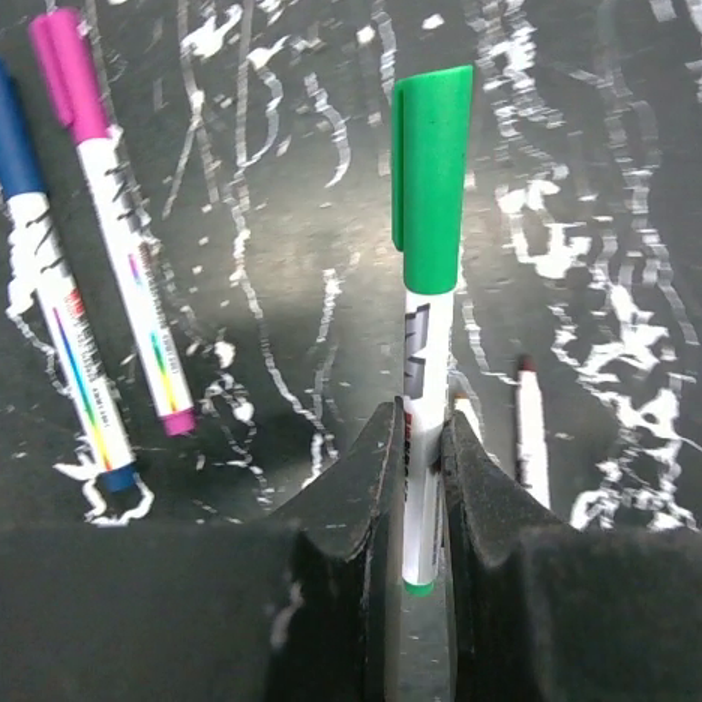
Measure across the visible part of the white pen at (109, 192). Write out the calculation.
Actual span ≈ 13.8 cm
Opposite edges: (50, 13), (189, 430)
Span in pixels = √((189 − 50)² + (430 − 13)²) = 440 px
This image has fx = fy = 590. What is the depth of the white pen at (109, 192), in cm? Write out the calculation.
Distance = focal length × actual span / span in pixels = 590 × 13.8 / 440 = 18.5 cm
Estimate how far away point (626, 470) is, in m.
0.254
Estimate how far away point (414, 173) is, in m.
0.103
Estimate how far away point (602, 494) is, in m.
0.252
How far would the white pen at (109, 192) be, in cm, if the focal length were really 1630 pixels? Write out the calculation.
Distance = focal length × actual span / span in pixels = 1630 × 13.8 / 440 = 51.1 cm
